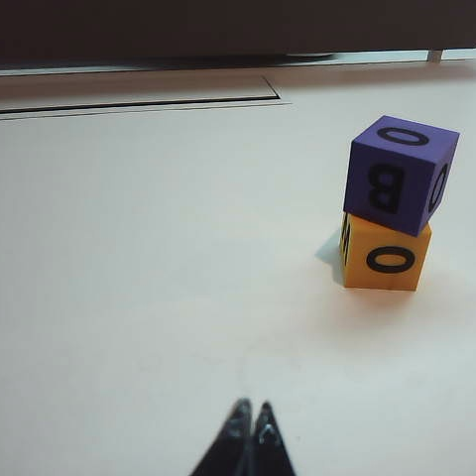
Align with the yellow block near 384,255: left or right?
Right
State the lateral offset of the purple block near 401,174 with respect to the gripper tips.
6.7 cm right
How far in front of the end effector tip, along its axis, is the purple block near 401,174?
18.2 cm
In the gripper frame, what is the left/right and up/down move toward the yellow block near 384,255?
6.3 cm right and 7.2 cm down
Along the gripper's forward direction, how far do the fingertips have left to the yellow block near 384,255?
18.7 cm
